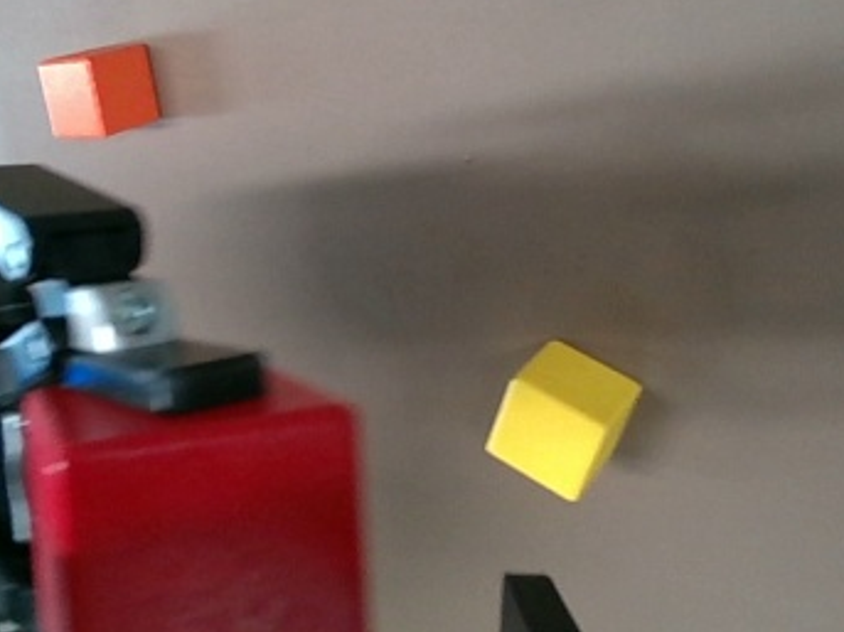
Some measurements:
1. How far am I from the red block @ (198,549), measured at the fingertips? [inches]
0.4 inches
